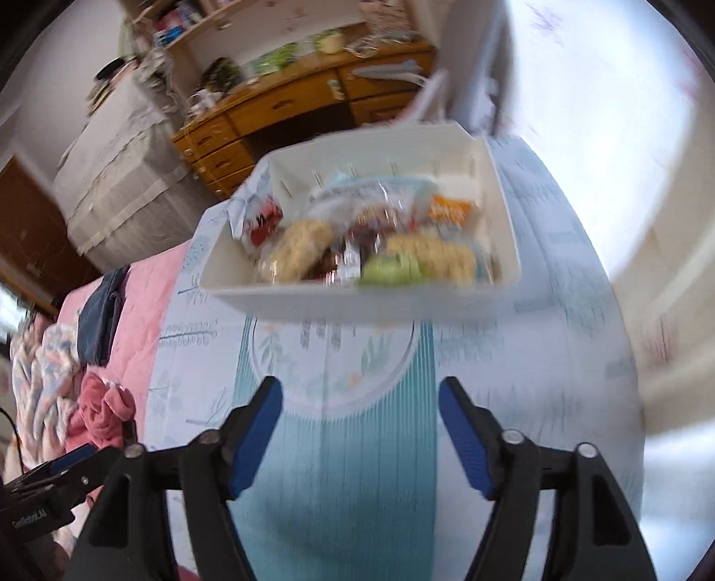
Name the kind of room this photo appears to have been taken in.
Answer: a bedroom
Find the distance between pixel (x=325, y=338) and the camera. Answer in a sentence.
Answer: From the viewpoint of this photo, pixel (x=325, y=338) is 30.4 cm away.
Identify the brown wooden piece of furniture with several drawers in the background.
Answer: It is a wooden desk with drawers.
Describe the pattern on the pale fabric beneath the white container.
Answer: leafy sprigs and a teal striped band
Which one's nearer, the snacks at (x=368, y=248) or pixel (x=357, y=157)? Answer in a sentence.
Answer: When the snacks at (x=368, y=248) and pixel (x=357, y=157) are compared by distance to the camera, the closer is the snacks at (x=368, y=248).
